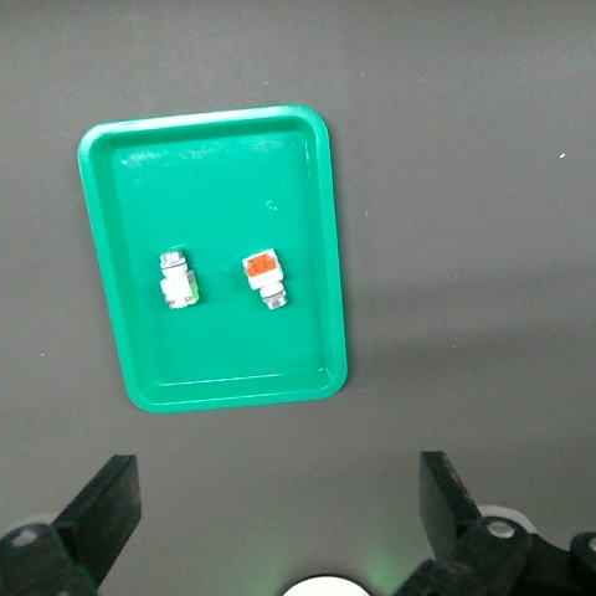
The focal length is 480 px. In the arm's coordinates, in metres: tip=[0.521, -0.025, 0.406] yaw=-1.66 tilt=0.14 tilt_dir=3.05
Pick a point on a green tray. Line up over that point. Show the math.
Green tray: pixel (221, 186)
Where the gripper would land: (302, 276)
Error right in the image: about -0.088 m
Error up in the image: about 0.104 m
Image right, in the arm's axes = (cos(yaw), sin(yaw)) = (cos(-1.66), sin(-1.66)) = (-0.089, -0.996)
Image up, in the arm's axes = (-sin(yaw), cos(yaw)) = (0.996, -0.089)
Move = error right * image right + error up * image up = -0.088 * (-0.089, -0.996) + 0.104 * (0.996, -0.089) = (0.111, 0.078) m
New position = tip + move = (0.521, -0.025) + (0.111, 0.078) = (0.632, 0.053) m
Distance to move = sqrt(0.111^2 + 0.078^2) = 0.136 m
Lined up already (within 0.02 m)? 0.136 >= 0.02, so no
